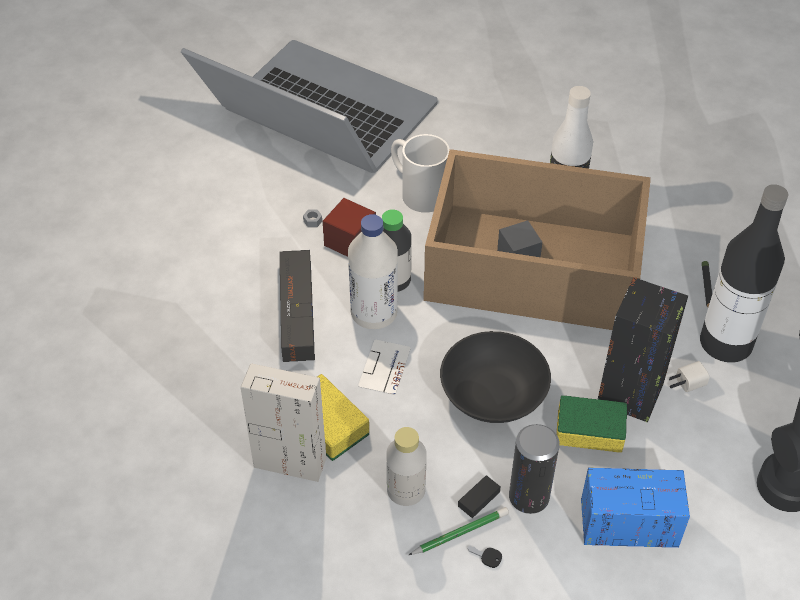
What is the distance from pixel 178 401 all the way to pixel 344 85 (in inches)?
26.90

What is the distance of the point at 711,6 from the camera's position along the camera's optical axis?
227.0 centimetres

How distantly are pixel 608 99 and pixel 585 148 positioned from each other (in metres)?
0.321

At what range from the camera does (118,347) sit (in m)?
1.760

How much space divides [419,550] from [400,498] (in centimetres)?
7.4

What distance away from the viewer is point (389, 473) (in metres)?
1.556

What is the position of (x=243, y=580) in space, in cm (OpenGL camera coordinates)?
(-19.4, -34.7, -152.7)

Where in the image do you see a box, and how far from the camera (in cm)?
(296, 306), 176.5 cm

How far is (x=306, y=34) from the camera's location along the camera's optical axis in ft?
7.267

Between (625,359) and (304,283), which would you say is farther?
(304,283)

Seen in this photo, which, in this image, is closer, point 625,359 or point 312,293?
point 625,359

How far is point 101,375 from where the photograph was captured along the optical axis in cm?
172.8

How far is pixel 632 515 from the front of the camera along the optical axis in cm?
149.9

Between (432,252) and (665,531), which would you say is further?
(432,252)

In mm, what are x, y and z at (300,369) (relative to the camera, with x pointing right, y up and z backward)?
(-140, -98, -1735)

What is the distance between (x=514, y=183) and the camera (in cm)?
186.3

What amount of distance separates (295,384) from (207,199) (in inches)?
21.82

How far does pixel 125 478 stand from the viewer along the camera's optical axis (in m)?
1.621

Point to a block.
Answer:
[479, 496]
